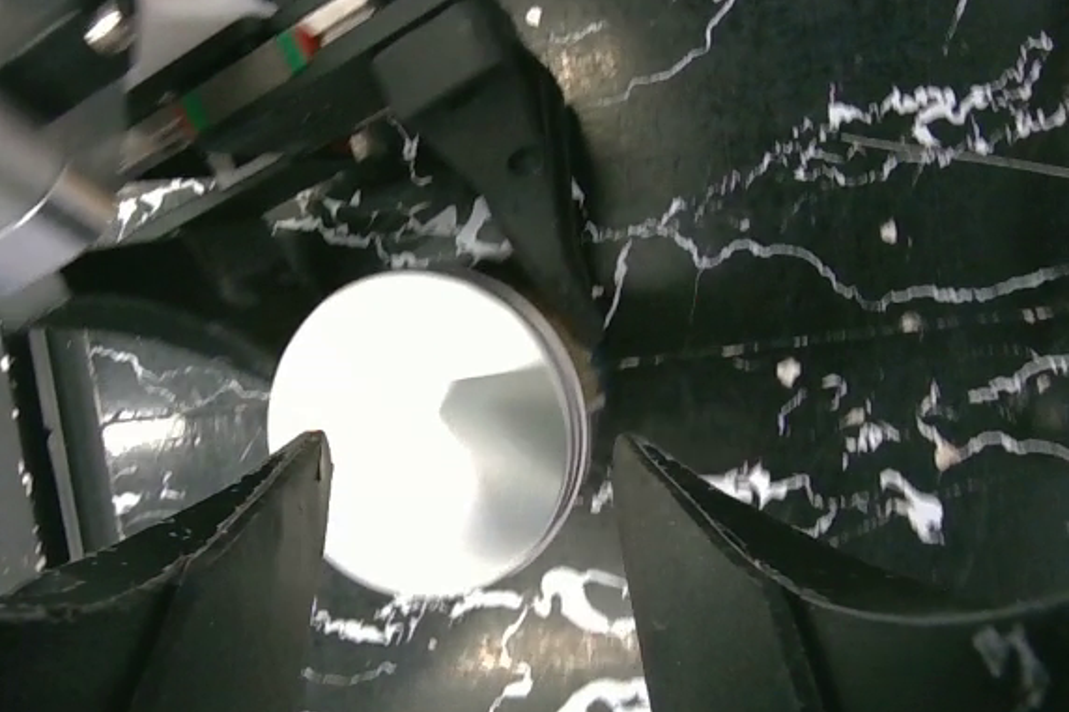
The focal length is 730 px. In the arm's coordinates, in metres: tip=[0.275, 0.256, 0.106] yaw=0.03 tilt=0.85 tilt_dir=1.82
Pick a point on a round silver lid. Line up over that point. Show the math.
Round silver lid: pixel (443, 393)
Spot straight below the gripper: (497, 431)
Offset right in the picture ~ -0.013 m
Offset up in the picture ~ 0.008 m
Picture right, in the arm's axes = (cos(yaw), sin(yaw)) = (cos(0.03), sin(0.03)) = (1.000, 0.030)
Picture up, in the arm's axes = (-sin(yaw), cos(yaw)) = (-0.030, 1.000)
Move = offset right * picture right + offset up * picture up = -0.013 * (1.000, 0.030) + 0.008 * (-0.030, 1.000) = (-0.013, 0.008) m
Target = tip + move = (0.275, 0.256) + (-0.013, 0.008) = (0.262, 0.264) m
Length of the move = sqrt((-0.013)**2 + 0.008**2) = 0.015 m
Lined up before the move (within 0.02 m)? 0.015 < 0.02, so yes
